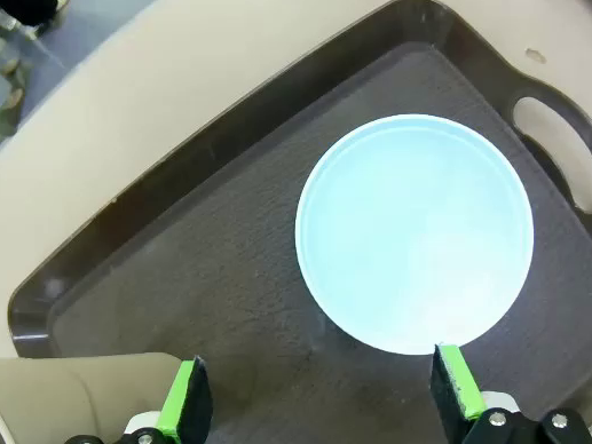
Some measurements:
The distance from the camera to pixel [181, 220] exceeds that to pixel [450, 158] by 7.9 centimeters.
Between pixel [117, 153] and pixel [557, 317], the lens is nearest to pixel [557, 317].
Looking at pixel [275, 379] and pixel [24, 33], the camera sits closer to pixel [275, 379].
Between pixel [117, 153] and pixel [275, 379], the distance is 19.8 centimeters.
